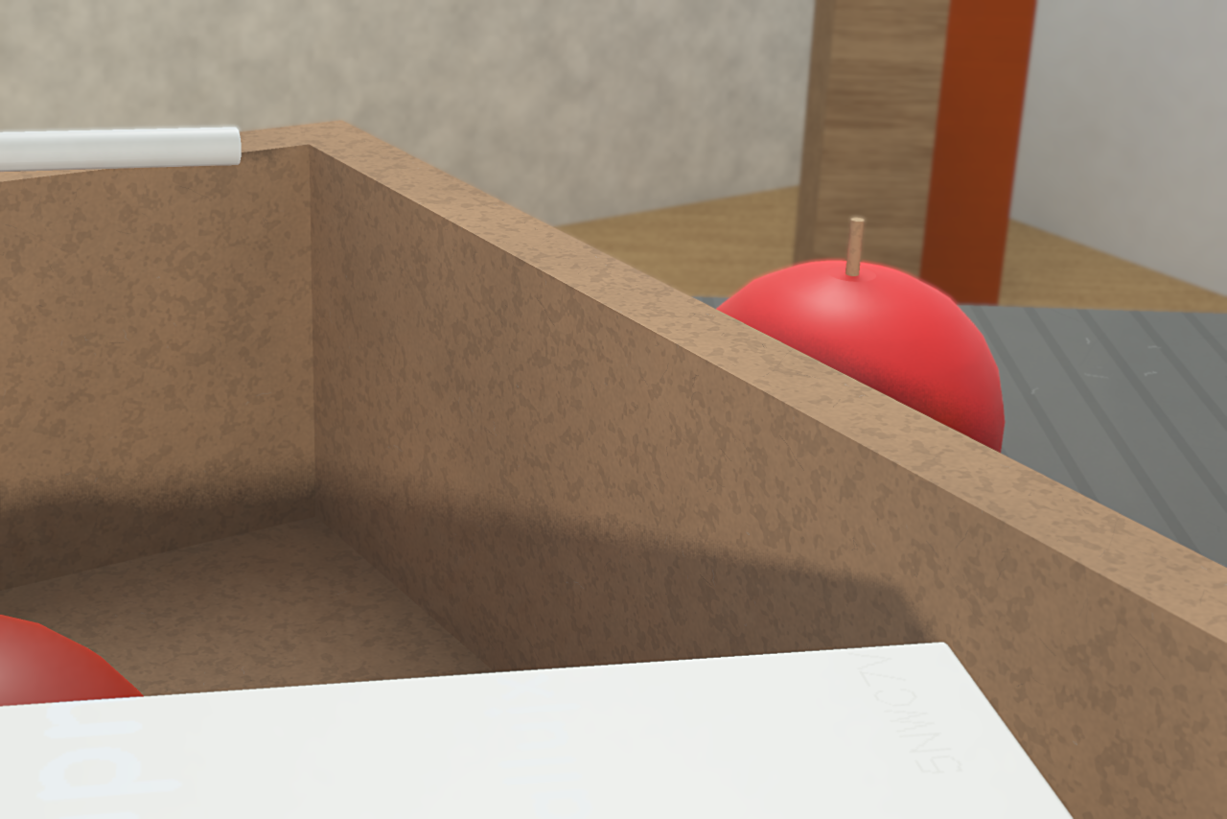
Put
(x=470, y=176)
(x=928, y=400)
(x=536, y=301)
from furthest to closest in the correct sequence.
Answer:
(x=470, y=176), (x=928, y=400), (x=536, y=301)

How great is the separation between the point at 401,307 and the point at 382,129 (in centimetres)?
307.8

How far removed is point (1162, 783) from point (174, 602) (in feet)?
0.61

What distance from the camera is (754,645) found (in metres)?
0.25

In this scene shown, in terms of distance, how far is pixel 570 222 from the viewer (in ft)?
11.96

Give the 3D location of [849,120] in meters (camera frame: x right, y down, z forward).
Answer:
(0.311, -0.381, 2.518)

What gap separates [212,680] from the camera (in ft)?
1.00

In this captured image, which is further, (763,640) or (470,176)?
(470,176)

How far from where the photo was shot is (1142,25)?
3456 mm

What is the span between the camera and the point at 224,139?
0.25m

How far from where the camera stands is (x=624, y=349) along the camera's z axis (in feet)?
0.86

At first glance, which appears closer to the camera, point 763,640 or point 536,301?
point 763,640

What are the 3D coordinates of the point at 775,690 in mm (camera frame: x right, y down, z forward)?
(15, 26, 179)

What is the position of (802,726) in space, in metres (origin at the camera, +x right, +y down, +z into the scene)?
(0.017, 0.029, 0.173)

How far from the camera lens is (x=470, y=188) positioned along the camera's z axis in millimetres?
312

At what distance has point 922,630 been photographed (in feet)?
0.72

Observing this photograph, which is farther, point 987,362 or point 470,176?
point 470,176

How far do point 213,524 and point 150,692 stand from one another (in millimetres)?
53

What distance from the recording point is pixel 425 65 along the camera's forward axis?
131.47 inches

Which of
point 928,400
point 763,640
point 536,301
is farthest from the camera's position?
point 928,400

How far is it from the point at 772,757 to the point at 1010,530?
5.0cm

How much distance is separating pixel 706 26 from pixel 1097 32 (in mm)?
730
